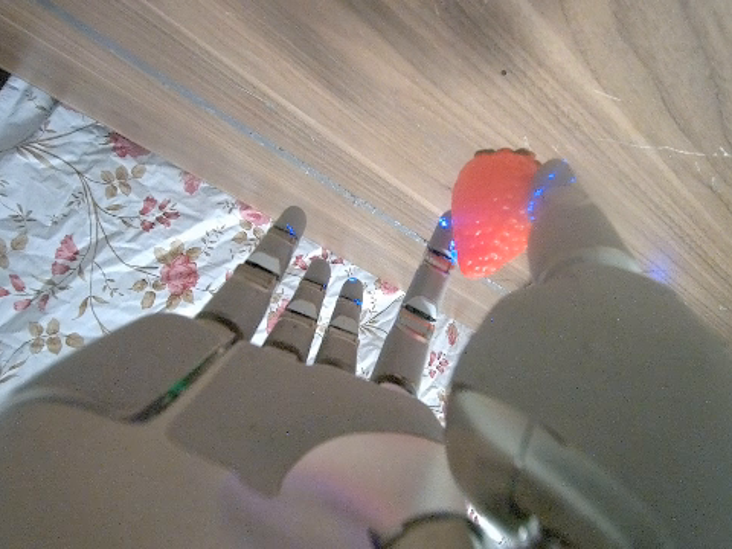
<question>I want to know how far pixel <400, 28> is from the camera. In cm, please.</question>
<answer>18.0</answer>
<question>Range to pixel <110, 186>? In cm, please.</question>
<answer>52.3</answer>
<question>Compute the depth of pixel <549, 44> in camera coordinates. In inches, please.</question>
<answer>6.2</answer>
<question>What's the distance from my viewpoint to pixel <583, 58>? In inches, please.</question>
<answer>6.2</answer>
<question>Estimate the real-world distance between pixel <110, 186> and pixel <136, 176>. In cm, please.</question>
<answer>3.8</answer>
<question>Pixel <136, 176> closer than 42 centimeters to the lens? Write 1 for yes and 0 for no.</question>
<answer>0</answer>
